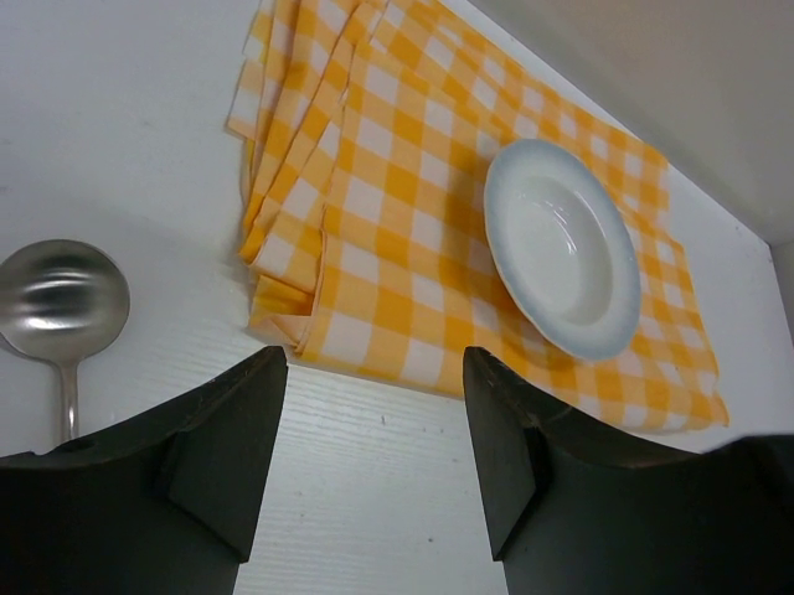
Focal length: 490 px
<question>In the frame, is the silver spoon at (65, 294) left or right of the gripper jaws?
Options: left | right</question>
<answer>left</answer>
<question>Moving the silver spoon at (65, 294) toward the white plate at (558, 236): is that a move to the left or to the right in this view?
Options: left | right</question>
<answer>right</answer>
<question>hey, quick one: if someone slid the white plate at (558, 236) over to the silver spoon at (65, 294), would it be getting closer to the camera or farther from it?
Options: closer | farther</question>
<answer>closer</answer>
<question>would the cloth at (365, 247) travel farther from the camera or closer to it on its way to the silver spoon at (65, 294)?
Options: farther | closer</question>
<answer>closer</answer>
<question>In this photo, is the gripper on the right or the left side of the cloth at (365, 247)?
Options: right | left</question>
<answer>right</answer>
